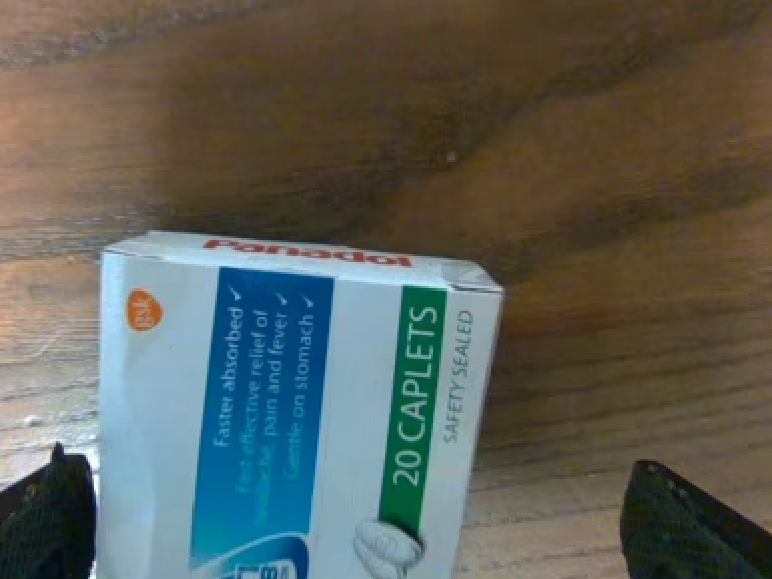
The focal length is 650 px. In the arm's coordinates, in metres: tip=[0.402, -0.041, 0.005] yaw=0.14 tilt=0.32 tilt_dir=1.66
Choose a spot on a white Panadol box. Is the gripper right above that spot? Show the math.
White Panadol box: at (297, 353)
Going straight down, the gripper lands at: (355, 512)
Error right in the picture ≈ -0.007 m
Error up in the picture ≈ 0.026 m
Picture right, in the arm's axes = (cos(yaw), sin(yaw)) = (cos(0.14), sin(0.14)) = (0.990, 0.140)
Picture up, in the arm's axes = (-sin(yaw), cos(yaw)) = (-0.140, 0.990)
Move = error right · picture right + error up · picture up = -0.007 · (0.990, 0.140) + 0.026 · (-0.140, 0.990) = (-0.011, 0.025) m
New position = tip + move = (0.402, -0.041) + (-0.011, 0.025) = (0.391, -0.016) m
Distance to move = √((-0.011)² + 0.025²) = 0.027 m
Lined up (within 0.02 m)? 0.027 ≥ 0.02, so no
